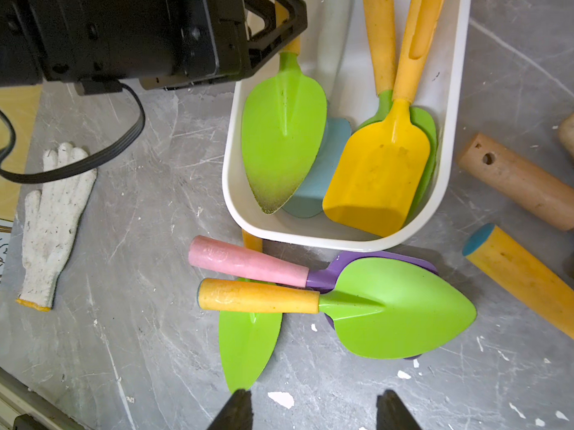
<question>Is the pink shovel handle at (248, 262) still farther away than 20 centimeters along the line the tool tip is pointing?
(A) No
(B) Yes</question>
<answer>A</answer>
<question>Do I correct left or right to get aligned with the yellow shovel handle at (258, 295)?
(A) left
(B) right</question>
<answer>A</answer>
<question>By how much, and which way, is the pink shovel handle at (248, 262) off to the side of the gripper?
(A) 5.0 centimeters right
(B) 5.0 centimeters left</question>
<answer>B</answer>
<question>how far do I still have to push forward to be even with the yellow shovel handle at (258, 295)
(A) 12.6 centimeters
(B) 5.7 centimeters
(C) 27.6 centimeters
(D) 2.6 centimeters</question>
<answer>A</answer>
